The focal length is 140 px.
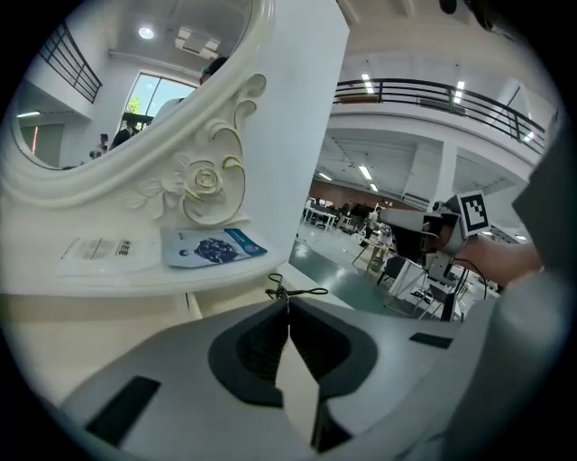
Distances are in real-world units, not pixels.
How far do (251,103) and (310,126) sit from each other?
0.928ft

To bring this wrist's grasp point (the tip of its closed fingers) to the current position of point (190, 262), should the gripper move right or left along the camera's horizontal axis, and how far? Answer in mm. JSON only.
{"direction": "left", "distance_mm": 126}

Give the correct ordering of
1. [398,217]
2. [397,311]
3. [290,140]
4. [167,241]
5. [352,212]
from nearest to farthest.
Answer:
[167,241] → [398,217] → [290,140] → [397,311] → [352,212]

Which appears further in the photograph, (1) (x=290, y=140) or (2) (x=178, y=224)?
(1) (x=290, y=140)

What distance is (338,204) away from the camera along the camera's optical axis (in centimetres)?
479.1

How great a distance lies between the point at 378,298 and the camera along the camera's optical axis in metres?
1.85

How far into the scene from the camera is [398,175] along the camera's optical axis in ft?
10.47

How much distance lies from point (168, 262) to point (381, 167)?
14.800 feet

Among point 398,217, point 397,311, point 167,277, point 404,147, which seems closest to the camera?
point 167,277

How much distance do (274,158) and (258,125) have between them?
0.10 m

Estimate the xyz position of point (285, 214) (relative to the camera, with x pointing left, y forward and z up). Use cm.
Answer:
(0.6, 47.1, 4.4)

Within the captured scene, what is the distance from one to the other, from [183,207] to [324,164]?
4604mm

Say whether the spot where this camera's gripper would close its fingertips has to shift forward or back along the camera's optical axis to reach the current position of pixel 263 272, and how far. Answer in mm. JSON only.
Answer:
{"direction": "forward", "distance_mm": 84}

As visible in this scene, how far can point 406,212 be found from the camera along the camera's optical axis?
0.17m

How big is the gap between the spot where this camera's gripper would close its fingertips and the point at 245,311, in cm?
4.6

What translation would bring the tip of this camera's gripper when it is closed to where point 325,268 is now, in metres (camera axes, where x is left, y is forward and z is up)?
(-0.699, 2.311, -0.723)

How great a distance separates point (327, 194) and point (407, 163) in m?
2.91

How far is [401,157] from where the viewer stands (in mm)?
2340

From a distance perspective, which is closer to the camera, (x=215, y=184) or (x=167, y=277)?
(x=167, y=277)

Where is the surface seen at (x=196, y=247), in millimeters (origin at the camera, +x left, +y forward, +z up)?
(131, 174, -29)

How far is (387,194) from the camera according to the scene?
13.283ft

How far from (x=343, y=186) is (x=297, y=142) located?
16.202 ft

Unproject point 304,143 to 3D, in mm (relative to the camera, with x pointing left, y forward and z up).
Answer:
(-58, 410, 279)

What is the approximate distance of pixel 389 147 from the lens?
7.203 feet

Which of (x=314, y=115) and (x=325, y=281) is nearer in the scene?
(x=314, y=115)

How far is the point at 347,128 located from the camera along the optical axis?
205.2cm

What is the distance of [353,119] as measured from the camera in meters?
1.93
